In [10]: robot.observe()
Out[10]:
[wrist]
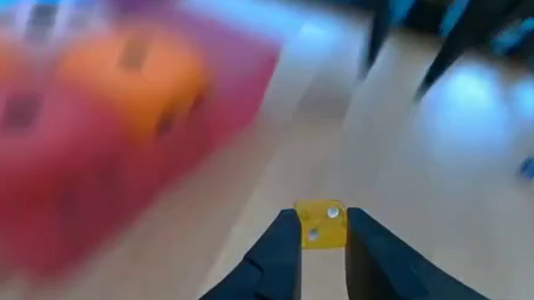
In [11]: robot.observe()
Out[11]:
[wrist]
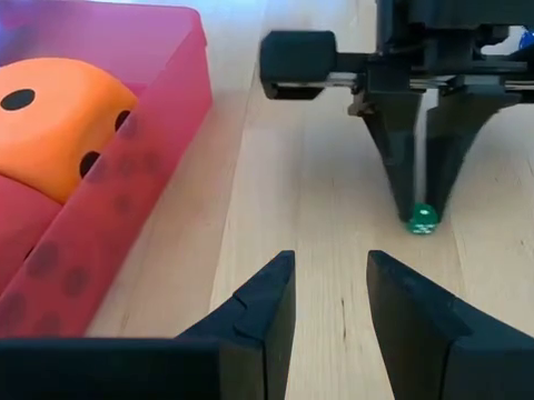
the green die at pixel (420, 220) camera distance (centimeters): 20.7
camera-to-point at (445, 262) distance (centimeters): 20.7
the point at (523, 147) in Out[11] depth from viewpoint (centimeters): 24.9
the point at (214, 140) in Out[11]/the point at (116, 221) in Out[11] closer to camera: point at (116, 221) in Out[11]
